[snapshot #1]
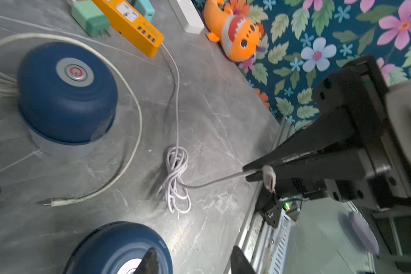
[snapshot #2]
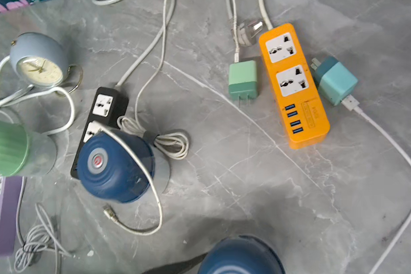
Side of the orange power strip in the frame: right.
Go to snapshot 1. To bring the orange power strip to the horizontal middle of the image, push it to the right.
